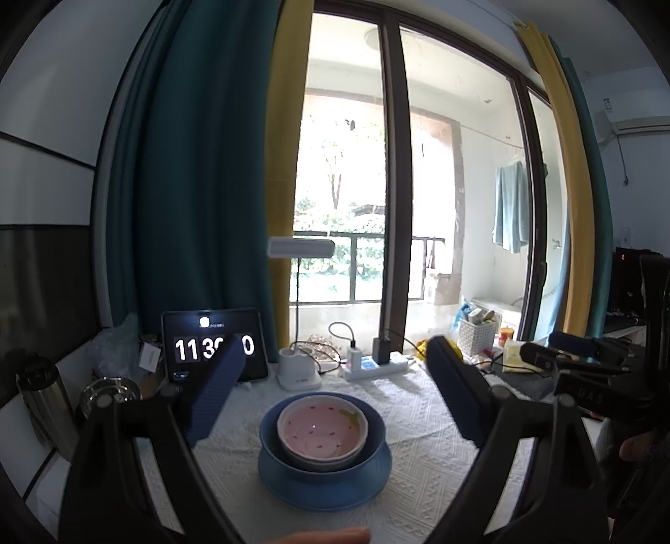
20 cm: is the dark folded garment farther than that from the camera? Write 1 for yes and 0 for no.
I can't find the dark folded garment in this picture.
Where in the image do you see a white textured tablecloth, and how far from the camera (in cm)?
422,460, 31.8 cm
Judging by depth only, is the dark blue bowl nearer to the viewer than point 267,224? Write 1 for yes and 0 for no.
1
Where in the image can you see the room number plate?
I'd need a view that shows the room number plate, and this one doesn't.
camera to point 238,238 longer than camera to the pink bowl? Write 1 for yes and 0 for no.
1
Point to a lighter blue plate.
324,486
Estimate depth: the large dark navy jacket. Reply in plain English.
No large dark navy jacket in view, so I can't say.
